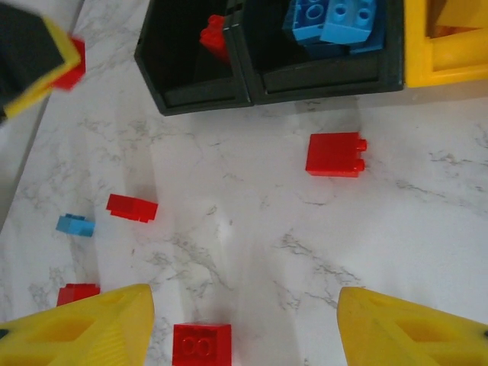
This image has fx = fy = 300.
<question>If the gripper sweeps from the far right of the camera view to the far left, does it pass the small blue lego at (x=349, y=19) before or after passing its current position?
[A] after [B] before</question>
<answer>B</answer>
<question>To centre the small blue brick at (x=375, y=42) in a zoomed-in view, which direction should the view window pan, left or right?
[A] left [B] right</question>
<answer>B</answer>
